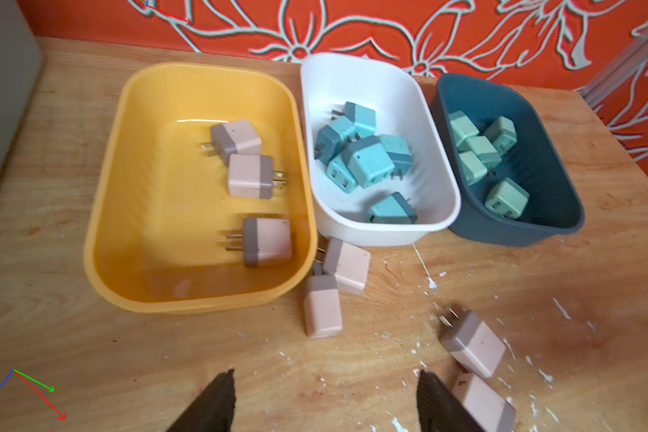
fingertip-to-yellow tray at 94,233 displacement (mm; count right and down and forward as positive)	(-160, -3, 105)
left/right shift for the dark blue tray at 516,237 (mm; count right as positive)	226
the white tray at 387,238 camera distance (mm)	276
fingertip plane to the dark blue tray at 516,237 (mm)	215
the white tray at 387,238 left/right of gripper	right
